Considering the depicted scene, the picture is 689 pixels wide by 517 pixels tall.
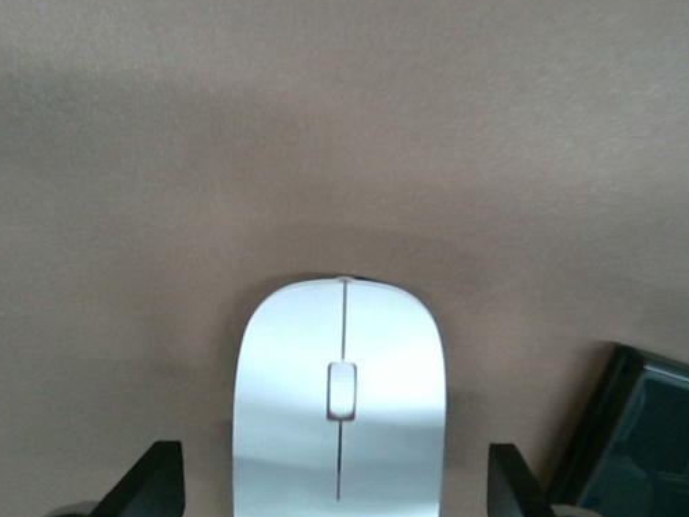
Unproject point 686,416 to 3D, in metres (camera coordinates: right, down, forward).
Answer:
(0.098, 0.045, 0.147)

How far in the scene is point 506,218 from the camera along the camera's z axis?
146 mm

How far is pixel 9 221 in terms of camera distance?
0.148 m

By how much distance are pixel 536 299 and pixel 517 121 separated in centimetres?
5.0

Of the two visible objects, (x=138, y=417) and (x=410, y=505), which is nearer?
(x=410, y=505)

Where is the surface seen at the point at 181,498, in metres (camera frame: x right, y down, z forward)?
(-0.046, 0.068, 0.151)

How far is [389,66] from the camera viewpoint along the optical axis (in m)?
0.138

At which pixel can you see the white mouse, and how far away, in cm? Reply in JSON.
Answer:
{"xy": [336, 437], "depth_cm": 13.3}

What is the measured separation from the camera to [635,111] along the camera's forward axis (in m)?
0.139

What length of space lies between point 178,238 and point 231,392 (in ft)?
0.155

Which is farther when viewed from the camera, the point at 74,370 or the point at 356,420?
the point at 74,370

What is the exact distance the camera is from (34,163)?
144 mm

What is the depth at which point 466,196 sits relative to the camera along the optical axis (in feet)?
0.475

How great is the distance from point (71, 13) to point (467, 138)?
10.4cm

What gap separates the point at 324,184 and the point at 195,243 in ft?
0.127

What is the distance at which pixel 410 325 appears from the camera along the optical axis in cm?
13.7

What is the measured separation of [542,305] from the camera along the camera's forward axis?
0.151 m
